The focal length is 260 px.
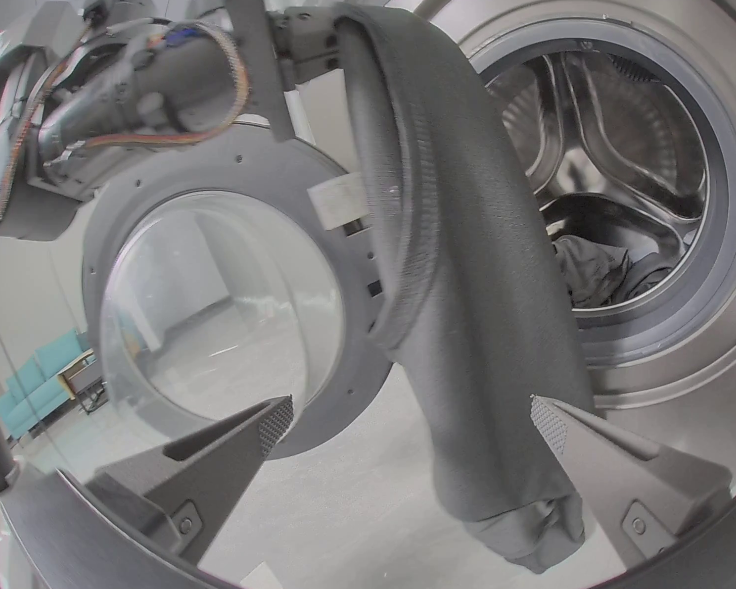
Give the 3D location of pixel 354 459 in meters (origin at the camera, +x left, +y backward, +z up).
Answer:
(0.044, -0.592, -0.411)

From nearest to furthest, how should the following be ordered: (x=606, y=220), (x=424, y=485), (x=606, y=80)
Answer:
(x=606, y=80), (x=606, y=220), (x=424, y=485)

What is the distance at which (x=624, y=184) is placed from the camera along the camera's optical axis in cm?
27.7

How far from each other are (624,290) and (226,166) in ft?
1.868

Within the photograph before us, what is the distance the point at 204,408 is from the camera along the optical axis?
1.057 feet

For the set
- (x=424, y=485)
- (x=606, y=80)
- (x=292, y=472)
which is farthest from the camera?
(x=292, y=472)

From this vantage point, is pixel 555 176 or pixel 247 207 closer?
pixel 247 207

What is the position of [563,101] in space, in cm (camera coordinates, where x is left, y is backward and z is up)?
(-32.4, -28.4, 32.8)

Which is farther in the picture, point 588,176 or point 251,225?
point 588,176

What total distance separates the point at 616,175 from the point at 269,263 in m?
0.548

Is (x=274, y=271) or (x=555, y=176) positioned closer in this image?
(x=274, y=271)

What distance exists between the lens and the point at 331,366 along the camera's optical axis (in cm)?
32.6

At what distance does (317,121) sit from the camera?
32.4 centimetres

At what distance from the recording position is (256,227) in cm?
27.5

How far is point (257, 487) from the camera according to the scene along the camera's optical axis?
590 mm

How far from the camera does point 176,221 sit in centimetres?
25.8

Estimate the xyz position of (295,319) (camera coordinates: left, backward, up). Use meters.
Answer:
(0.086, -0.303, -0.030)

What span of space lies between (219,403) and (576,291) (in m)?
0.515

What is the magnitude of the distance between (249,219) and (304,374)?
0.638ft

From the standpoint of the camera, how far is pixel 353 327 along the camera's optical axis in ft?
1.046

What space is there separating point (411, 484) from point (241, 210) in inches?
22.80

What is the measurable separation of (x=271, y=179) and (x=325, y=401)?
0.279 metres

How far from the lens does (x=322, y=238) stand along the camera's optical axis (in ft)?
0.944
